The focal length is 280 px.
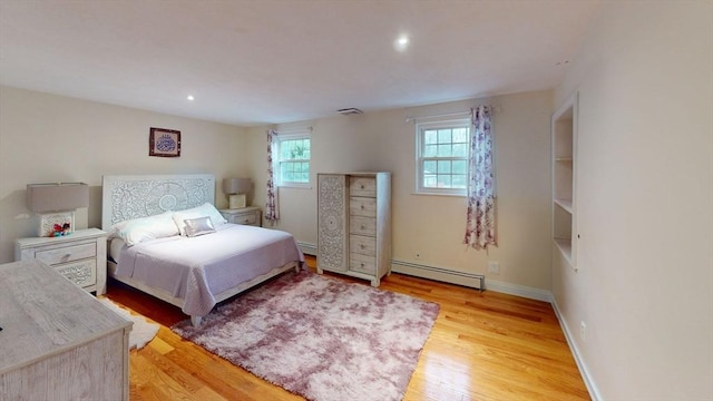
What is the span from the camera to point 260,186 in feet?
17.7

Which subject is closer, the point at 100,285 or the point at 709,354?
the point at 709,354

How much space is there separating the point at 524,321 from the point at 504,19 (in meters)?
2.54

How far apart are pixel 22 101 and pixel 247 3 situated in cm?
330

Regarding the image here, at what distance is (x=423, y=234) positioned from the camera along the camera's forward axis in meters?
3.81

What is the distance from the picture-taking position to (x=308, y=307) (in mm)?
2957

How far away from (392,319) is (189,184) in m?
3.69

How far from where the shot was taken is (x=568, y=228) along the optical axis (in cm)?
285

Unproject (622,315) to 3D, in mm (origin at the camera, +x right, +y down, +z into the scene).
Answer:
(1308, 568, 1401)

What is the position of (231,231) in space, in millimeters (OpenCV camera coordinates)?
(-1724, 422, 3916)

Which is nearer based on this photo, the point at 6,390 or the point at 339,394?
the point at 6,390

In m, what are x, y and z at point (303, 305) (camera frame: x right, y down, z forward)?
(-0.56, 1.11, 3.00)

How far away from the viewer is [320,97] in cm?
332

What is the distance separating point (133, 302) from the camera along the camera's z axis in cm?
307

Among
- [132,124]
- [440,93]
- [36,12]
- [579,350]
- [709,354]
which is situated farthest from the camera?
[132,124]

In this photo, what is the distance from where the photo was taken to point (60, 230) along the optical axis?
314 centimetres

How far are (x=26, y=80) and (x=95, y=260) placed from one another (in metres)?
1.90

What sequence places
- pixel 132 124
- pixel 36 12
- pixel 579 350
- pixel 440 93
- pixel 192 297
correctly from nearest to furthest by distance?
pixel 36 12 → pixel 579 350 → pixel 192 297 → pixel 440 93 → pixel 132 124

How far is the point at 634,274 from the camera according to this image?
1286 mm

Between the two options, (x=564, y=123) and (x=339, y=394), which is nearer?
(x=339, y=394)

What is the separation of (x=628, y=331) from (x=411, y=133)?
2954 millimetres

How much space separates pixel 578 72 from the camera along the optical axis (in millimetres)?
2096

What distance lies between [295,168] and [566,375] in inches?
171
